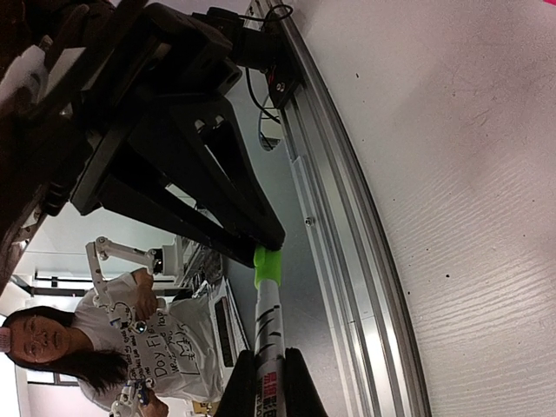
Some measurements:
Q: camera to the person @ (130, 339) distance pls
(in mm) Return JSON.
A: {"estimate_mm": 827}
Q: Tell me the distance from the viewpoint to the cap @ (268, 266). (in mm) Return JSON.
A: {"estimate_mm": 127}
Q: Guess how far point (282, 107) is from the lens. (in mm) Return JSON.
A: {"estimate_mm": 416}
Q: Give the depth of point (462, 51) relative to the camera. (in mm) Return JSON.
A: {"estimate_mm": 179}
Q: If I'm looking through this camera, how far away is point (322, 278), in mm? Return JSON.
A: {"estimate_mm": 321}
